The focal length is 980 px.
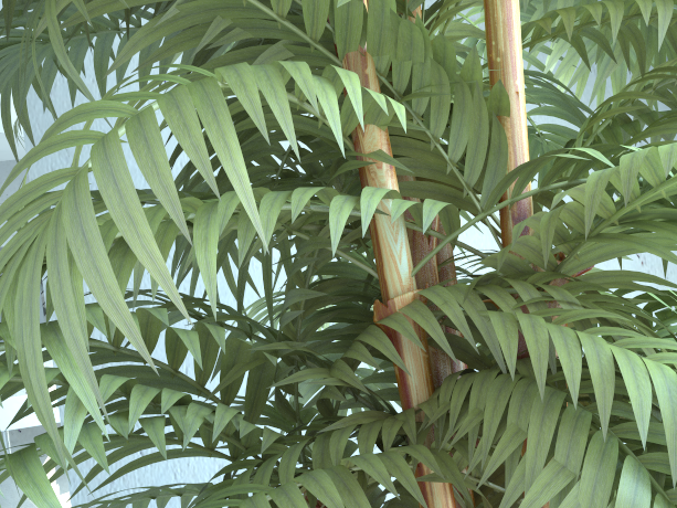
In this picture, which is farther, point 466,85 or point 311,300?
point 311,300

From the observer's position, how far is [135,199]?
45 cm

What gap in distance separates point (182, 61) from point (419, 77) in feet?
1.16

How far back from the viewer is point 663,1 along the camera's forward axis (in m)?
0.68

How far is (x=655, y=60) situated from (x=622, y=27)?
0.17 meters

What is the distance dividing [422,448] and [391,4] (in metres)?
0.27

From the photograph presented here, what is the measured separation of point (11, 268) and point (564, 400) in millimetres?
311

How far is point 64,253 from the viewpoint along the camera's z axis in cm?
44

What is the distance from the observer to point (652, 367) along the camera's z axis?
0.49 metres

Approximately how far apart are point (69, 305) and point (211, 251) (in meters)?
0.12

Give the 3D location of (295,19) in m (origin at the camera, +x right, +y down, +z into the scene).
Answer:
(-0.03, -0.15, 0.64)

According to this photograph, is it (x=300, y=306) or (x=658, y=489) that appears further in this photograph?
(x=300, y=306)

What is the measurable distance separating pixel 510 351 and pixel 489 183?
6.7 inches

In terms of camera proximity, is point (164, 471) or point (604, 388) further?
point (164, 471)

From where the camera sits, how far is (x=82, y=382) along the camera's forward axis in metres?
0.49

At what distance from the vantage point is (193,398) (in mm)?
1693

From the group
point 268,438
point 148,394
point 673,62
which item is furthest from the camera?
point 673,62

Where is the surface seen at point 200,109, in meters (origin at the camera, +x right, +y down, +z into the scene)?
(-0.07, -0.07, 0.50)

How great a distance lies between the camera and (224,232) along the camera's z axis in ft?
2.08

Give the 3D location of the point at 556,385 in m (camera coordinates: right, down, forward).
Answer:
(0.13, 0.08, 0.57)

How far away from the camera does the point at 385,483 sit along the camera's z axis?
0.51 metres

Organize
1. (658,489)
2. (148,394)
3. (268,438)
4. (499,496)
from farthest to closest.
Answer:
(499,496) > (268,438) > (148,394) > (658,489)

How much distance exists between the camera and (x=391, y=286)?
636 millimetres
